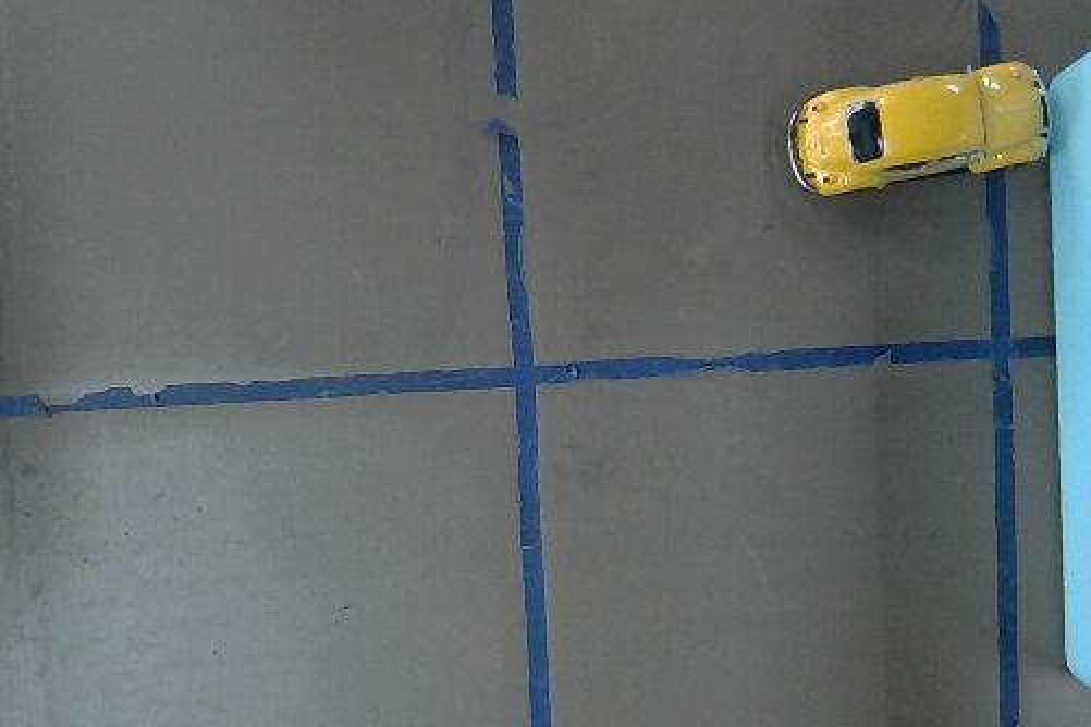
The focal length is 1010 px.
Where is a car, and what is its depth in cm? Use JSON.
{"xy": [976, 120], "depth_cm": 45.3}
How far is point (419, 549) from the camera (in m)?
0.498
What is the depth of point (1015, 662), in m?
0.510
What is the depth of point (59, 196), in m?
0.483
